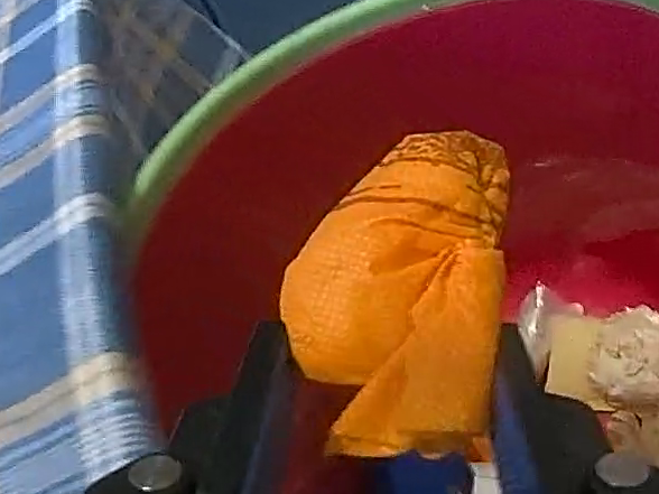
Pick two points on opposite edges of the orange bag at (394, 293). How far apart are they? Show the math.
Actual span ≈ 3.9 cm
Edges: (282, 287), (501, 299)
Span in pixels = √((501 − 282)² + (299 − 287)²) = 219 px
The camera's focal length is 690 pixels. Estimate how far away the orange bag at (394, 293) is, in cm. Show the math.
Distance from the camera = focal length × actual span / span in pixels = 690 × 3.9 / 219 = 12.3 cm
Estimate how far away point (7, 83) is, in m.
0.30
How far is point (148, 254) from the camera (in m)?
0.25
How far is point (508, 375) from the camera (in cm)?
10.3
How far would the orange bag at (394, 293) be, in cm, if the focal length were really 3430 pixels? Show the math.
Distance from the camera = focal length × actual span / span in pixels = 3430 × 3.9 / 219 = 61.1 cm
